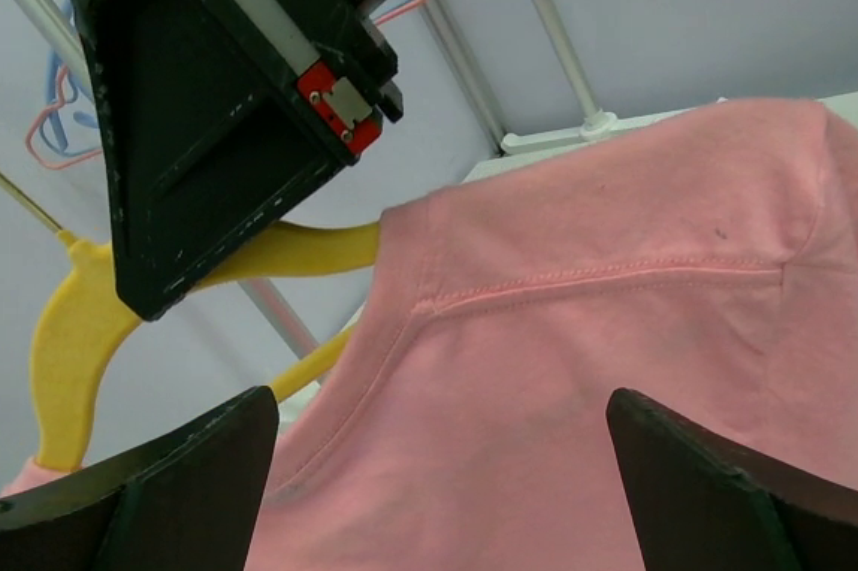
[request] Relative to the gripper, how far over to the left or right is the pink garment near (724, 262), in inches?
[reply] 3.2 inches right
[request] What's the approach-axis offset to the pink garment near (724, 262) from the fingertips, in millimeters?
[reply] 46 millimeters
